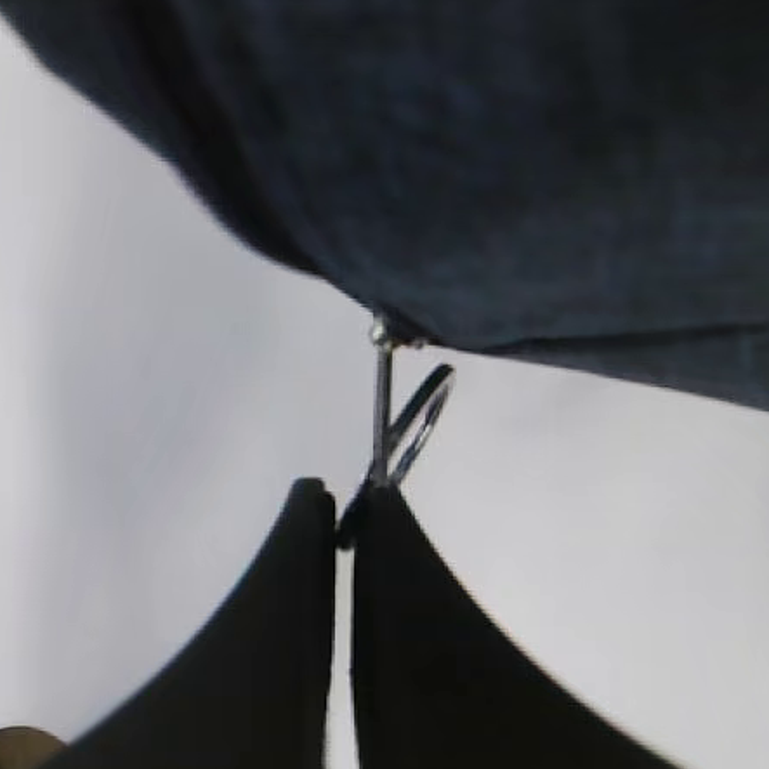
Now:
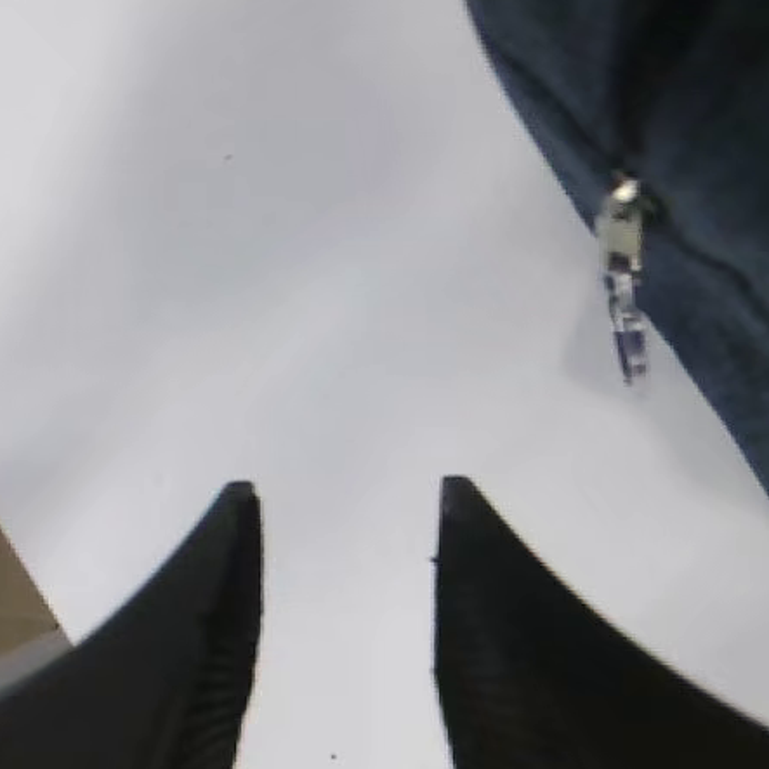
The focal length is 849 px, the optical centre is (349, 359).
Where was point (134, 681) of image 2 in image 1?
on the gripper
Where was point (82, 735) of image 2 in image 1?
on the gripper
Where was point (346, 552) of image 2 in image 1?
hidden
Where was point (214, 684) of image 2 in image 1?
on the gripper
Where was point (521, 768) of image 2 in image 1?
on the gripper
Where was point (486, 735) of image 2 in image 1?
on the gripper
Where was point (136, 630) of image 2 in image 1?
on the gripper
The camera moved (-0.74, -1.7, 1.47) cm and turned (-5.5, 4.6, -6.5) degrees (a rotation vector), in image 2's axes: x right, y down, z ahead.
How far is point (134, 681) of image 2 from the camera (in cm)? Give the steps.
Same point in image 1: it moves with the camera, so can't triangulate
Depth ≈ 7.3 cm
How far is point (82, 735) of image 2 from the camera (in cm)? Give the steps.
Same point in image 1: it moves with the camera, so can't triangulate
Depth ≈ 6.5 cm
